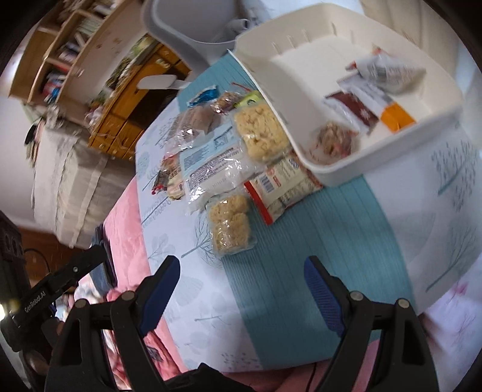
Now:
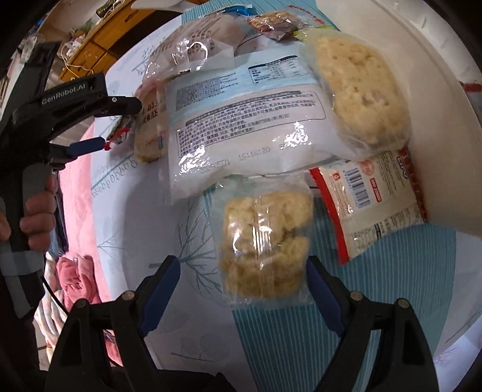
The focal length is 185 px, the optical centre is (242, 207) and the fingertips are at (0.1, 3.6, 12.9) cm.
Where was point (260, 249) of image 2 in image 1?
[224, 223]
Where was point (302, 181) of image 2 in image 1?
[240, 189]
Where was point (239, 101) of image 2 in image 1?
[208, 161]
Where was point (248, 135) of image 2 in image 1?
[214, 175]
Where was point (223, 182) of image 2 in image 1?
[211, 199]
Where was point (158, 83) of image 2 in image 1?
[173, 156]
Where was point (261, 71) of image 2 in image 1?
[218, 140]
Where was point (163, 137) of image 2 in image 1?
[181, 184]
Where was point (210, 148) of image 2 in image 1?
[200, 185]
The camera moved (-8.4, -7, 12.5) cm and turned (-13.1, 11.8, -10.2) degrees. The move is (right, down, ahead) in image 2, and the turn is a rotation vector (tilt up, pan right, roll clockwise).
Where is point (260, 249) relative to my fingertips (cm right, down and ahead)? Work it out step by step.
In image 1: (224, 223)
Lens distortion: small
Without the rotation = (224, 223) rotated by (13.1, -11.8, 10.2) degrees = (185, 173)
Disparity in y = 173 − 249 = -76 px
Pixels from centre = 173 − 207 = -34 px
Depth = (focal length × move down − pixels from centre × move ahead) / disparity = (185 × (-7) − (-34) × 12.5) / (-76) = (-1295 − (-425)) / (-76) = -870 / (-76) = 11.4 cm
Right of the camera = (x − centre x) × depth / focal length = (260 − 242) × 11.4 / 185 = 1.1 cm
Down from the camera = (y − centre y) × depth / focal length = (249 − 207) × 11.4 / 185 = 2.6 cm
From the fingertips = (right, down, depth) − fingertips = (1.1, 2.6, 11.4) − (0.1, 3.6, 12.9) = (1.0, -1.0, -1.5) cm
Between the fingers? maybe
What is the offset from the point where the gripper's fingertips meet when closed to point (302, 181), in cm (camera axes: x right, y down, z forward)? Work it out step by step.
In image 1: (240, 189)
Lens distortion: small
Without the rotation = (240, 189) rotated by (13.1, -11.8, 10.2) degrees = (208, 140)
Disparity in x = 208 − 302 = -94 px
Pixels from centre = 208 − 242 = -34 px
Depth = (focal length × move right − pixels from centre × move ahead) / disparity = (185 × (-8.4) − (-34) × 12.5) / (-94) = (-1554 − (-425)) / (-94) = -1129 / (-94) = 12.0 cm
Right of the camera ≈ 4.1 cm
Down from the camera ≈ -1.7 cm
From the fingertips = (right, down, depth) − fingertips = (4.1, -1.7, 12.0) − (0.1, 3.6, 12.9) = (4.0, -5.3, -0.9) cm
Between the fingers? no
